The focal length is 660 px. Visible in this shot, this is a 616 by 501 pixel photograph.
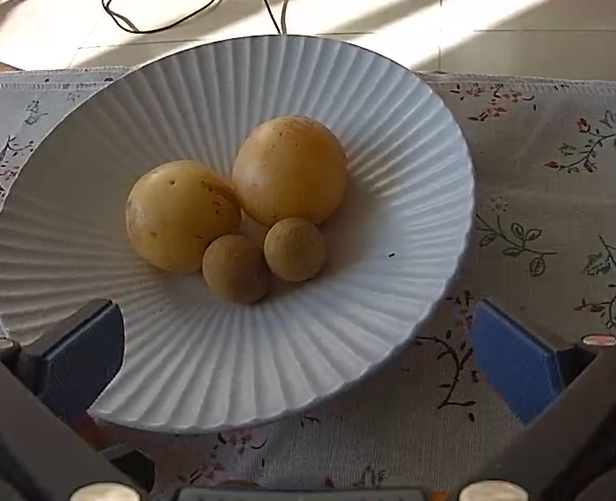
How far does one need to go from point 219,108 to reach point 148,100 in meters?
0.04

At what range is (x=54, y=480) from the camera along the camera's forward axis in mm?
62

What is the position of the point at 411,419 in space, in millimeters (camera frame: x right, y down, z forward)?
(38, 62, 235)

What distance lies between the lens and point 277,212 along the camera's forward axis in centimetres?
26.9

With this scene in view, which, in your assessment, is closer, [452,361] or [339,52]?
[452,361]

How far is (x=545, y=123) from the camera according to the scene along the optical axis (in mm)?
310

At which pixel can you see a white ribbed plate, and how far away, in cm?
(394, 119), 29.0 cm

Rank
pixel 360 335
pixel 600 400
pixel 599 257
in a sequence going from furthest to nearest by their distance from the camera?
pixel 599 257 > pixel 360 335 > pixel 600 400

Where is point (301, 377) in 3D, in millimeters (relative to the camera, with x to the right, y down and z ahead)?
(-2, 43, 221)

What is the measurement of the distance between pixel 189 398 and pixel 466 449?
99mm

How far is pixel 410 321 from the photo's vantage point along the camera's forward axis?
219 millimetres

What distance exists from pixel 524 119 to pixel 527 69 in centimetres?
55.6

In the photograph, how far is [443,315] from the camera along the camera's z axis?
10.13 inches

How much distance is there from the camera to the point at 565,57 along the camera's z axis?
2.667 ft

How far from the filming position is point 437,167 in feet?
0.86

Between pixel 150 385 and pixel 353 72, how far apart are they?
0.17 m

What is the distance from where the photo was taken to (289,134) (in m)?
0.27

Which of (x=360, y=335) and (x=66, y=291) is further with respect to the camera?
(x=66, y=291)
